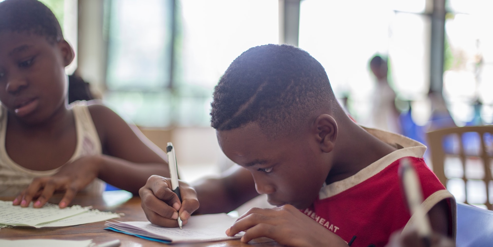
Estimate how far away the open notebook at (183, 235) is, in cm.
68.3
